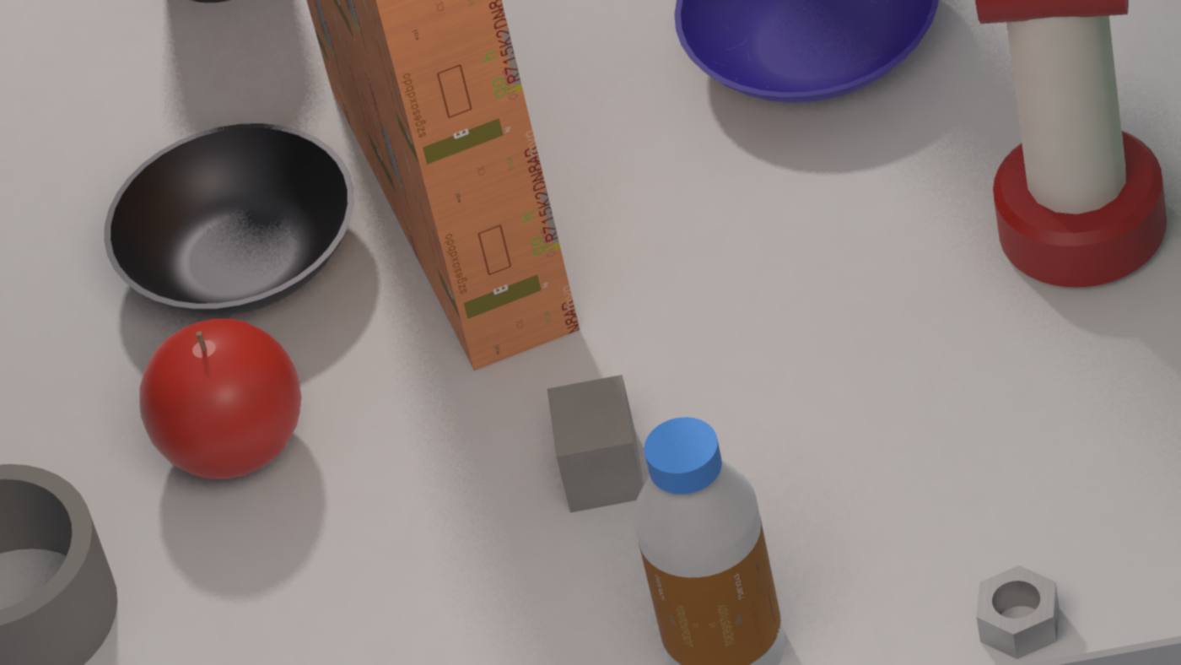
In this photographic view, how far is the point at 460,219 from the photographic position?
203.5cm

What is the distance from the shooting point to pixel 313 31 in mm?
2272

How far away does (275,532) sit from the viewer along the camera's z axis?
2.056m

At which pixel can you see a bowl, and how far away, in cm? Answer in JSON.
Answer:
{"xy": [229, 218], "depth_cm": 218.8}

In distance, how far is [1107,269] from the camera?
2066 millimetres

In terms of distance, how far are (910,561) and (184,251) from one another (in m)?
0.402

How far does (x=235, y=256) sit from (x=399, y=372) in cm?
11.3

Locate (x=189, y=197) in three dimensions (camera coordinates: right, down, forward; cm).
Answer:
(-18.9, -6.3, 219.1)

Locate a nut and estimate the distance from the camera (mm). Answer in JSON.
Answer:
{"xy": [1012, 595], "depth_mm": 1956}

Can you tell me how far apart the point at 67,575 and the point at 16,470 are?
6.9cm

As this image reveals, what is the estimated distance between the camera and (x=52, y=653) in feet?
6.576

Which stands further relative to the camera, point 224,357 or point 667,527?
point 224,357

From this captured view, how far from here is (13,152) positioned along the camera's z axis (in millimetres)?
2248

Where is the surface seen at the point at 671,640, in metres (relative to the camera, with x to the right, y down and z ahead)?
(0.034, 0.128, 1.942)

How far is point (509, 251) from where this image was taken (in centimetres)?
205.9

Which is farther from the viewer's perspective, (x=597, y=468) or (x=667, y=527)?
(x=597, y=468)

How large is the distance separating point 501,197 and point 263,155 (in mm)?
195

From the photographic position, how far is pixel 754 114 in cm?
218.5

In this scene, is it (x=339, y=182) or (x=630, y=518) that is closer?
(x=630, y=518)
